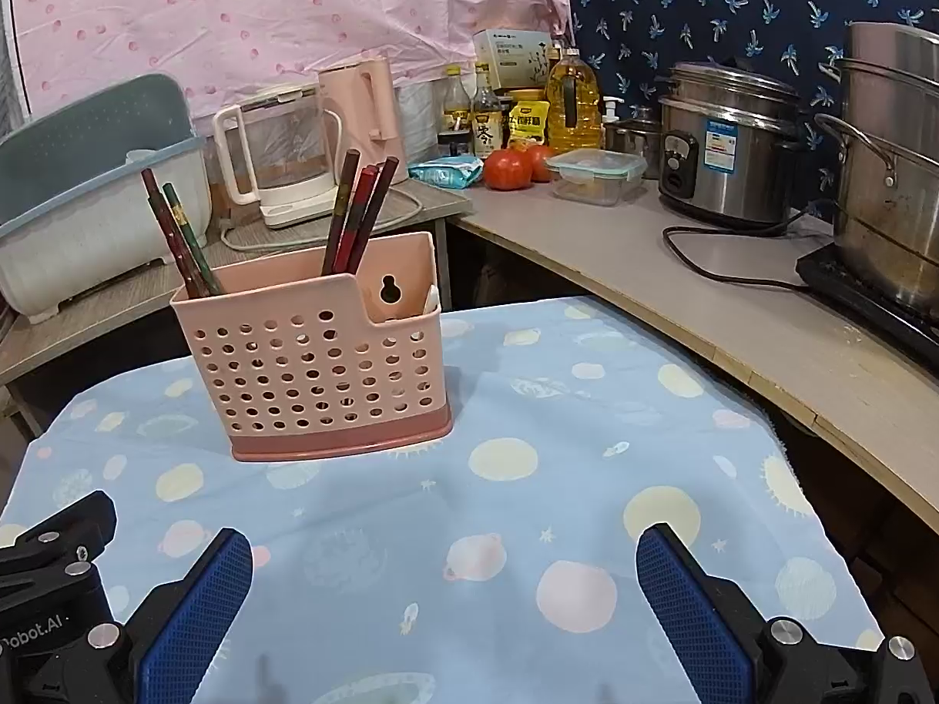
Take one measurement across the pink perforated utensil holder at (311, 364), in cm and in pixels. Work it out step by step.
Actual span ≈ 15.8 cm
Edges: (298, 251), (332, 455)
Span in the image = √((332 − 298)² + (455 − 251)²) = 207 px
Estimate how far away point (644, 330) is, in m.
0.473
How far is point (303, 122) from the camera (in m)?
0.805
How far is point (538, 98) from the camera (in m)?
0.920
